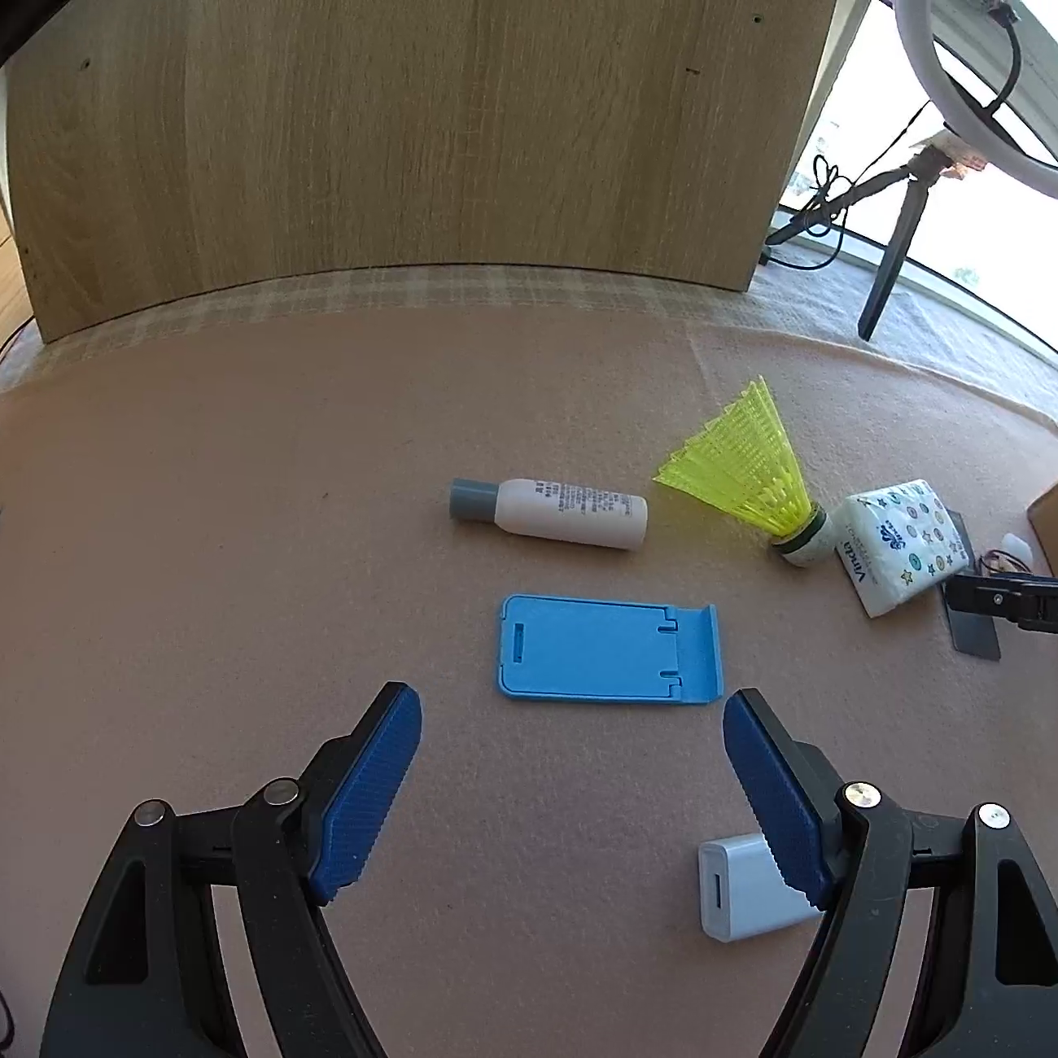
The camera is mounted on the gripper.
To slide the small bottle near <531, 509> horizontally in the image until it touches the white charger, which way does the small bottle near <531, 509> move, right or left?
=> right
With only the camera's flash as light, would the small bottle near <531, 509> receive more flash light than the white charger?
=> no
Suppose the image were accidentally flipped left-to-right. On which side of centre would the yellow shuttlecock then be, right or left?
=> left
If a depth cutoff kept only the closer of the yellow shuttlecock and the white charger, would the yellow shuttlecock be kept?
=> no
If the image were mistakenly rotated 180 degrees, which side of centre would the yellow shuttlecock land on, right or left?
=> left
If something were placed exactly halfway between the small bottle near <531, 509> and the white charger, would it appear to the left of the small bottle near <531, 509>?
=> no
